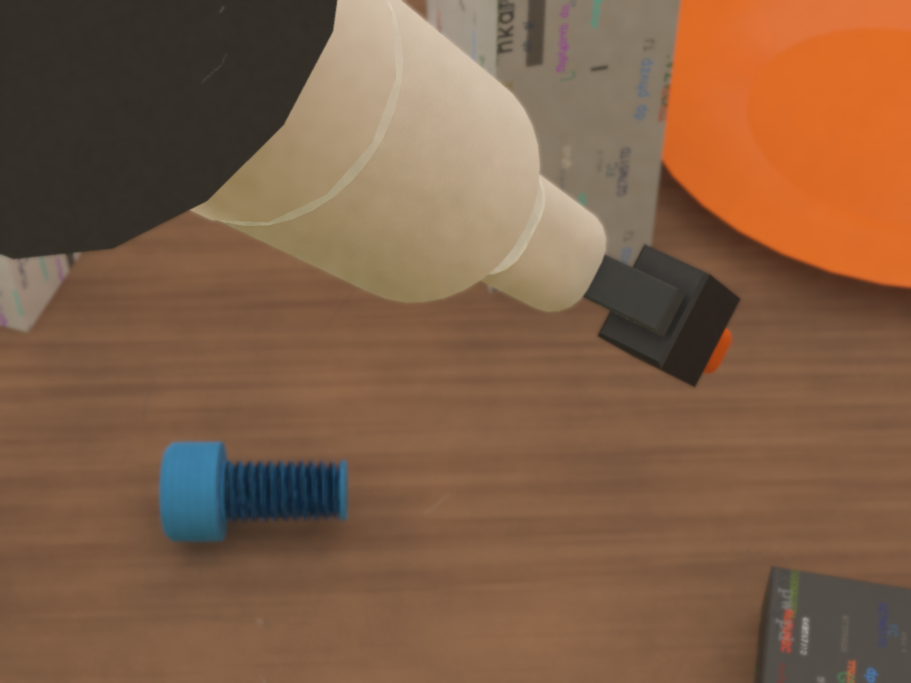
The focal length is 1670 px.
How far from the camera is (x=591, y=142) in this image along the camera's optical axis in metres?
0.56

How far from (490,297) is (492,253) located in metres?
0.28

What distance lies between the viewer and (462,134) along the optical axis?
0.967ft

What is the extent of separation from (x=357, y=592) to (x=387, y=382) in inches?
3.38

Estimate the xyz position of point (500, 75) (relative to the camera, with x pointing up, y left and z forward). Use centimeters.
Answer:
(8.4, -1.4, 52.7)

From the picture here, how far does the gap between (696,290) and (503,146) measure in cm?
6.7

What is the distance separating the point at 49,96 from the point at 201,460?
0.32m

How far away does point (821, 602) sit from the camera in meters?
0.48

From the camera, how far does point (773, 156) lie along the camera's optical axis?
645 millimetres

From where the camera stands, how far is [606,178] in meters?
0.57

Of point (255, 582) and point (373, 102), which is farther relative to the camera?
point (255, 582)

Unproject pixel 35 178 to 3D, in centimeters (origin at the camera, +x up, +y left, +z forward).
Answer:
(2.0, 5.2, 20.6)

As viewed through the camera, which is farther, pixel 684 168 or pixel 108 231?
pixel 684 168

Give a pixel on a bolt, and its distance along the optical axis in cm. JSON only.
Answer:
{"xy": [242, 491], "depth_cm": 51.6}

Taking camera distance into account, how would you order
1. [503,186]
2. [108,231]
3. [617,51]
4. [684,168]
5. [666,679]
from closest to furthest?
[108,231], [503,186], [666,679], [617,51], [684,168]

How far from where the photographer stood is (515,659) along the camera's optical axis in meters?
0.50

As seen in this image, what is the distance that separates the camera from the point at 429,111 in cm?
28.3

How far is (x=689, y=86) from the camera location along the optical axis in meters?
0.66
